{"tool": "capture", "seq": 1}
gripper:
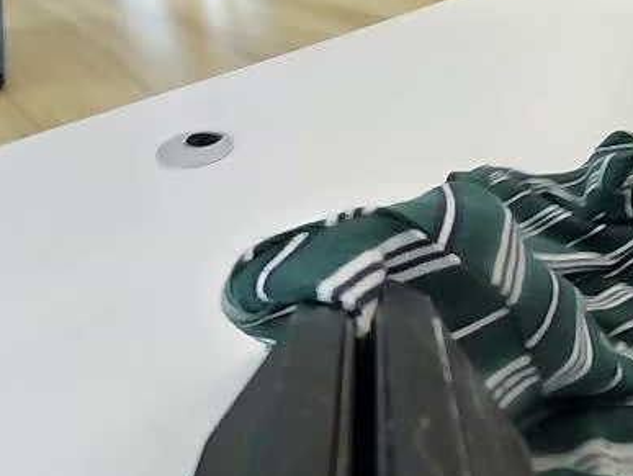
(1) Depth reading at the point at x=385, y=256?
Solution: around 0.095 metres
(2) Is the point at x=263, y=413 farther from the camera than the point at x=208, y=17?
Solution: no
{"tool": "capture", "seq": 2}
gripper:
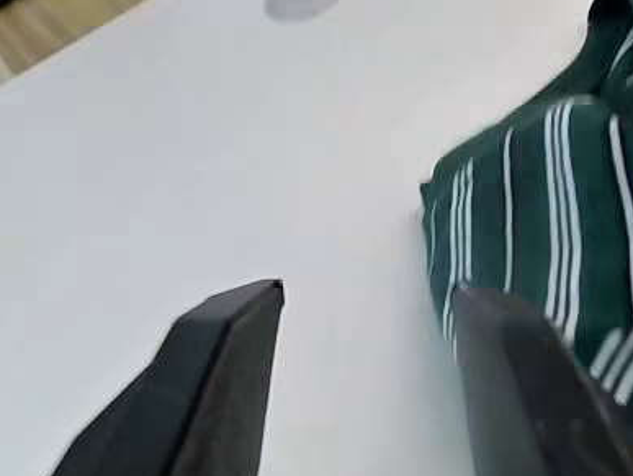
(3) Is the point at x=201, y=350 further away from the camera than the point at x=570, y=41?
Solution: no
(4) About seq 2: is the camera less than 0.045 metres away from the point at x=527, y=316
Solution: no
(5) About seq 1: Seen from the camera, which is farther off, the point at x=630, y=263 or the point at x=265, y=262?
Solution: the point at x=630, y=263
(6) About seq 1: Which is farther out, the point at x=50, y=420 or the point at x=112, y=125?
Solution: the point at x=112, y=125
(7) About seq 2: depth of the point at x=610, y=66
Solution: around 0.222 metres
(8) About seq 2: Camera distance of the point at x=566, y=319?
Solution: around 0.135 metres
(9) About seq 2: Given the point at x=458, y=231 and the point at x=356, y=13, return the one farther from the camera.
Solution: the point at x=356, y=13
